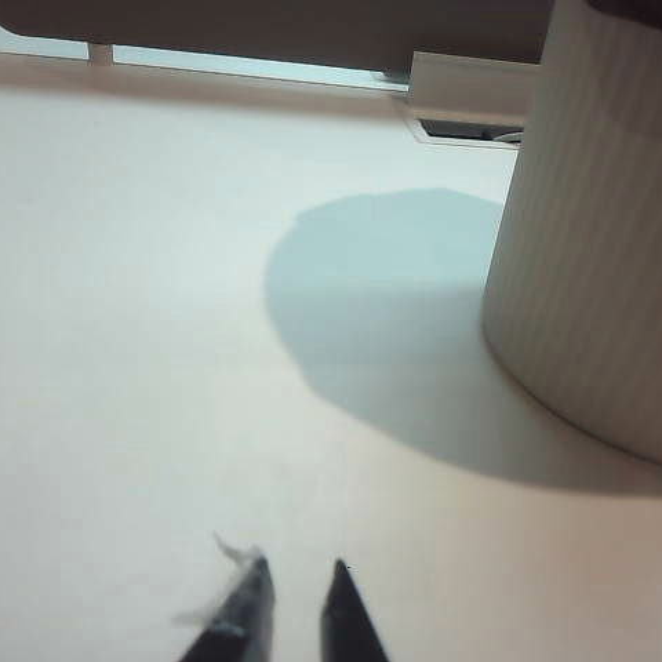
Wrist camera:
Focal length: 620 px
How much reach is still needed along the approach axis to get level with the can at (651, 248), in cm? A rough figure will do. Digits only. 16
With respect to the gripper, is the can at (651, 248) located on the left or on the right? right
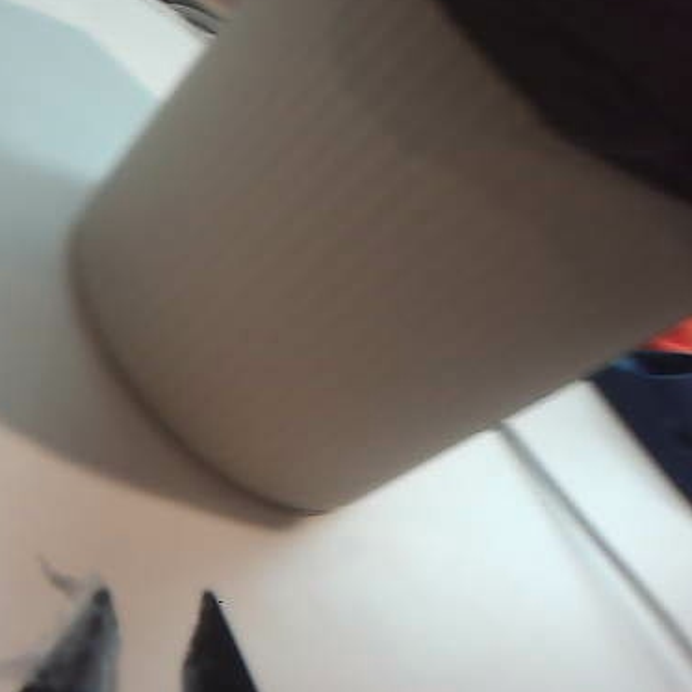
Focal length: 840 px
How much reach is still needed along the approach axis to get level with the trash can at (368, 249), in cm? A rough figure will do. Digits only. 17
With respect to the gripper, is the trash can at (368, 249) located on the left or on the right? right
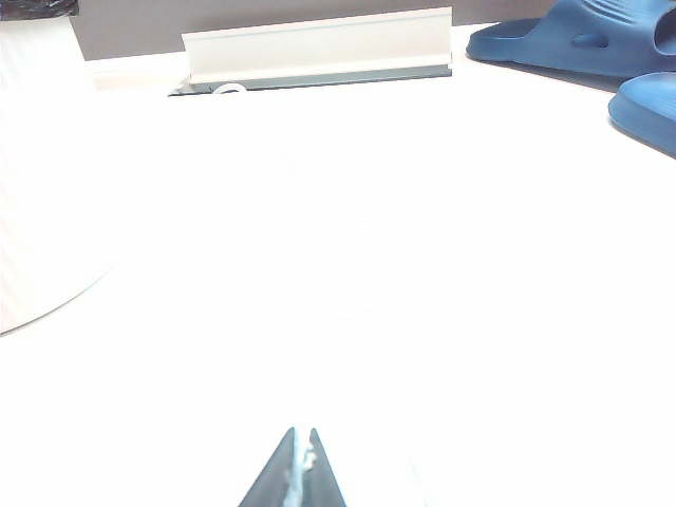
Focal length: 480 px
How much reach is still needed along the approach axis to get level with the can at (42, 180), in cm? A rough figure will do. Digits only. 20
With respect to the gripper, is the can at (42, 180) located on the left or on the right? left
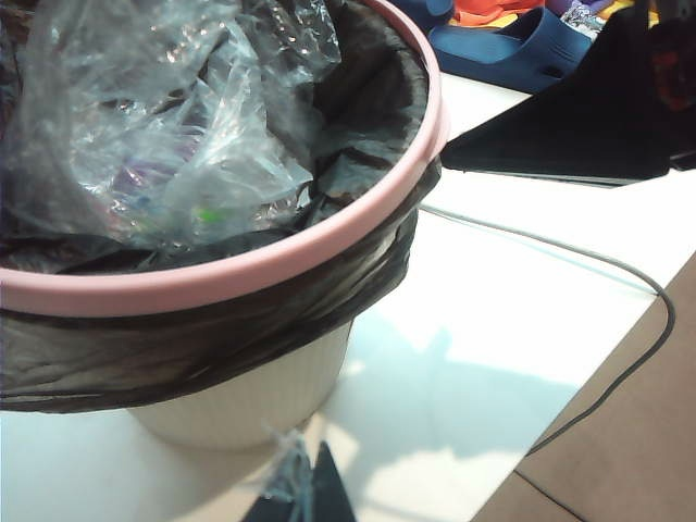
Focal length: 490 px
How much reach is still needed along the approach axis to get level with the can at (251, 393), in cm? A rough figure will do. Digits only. 15
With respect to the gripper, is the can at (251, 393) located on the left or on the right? left
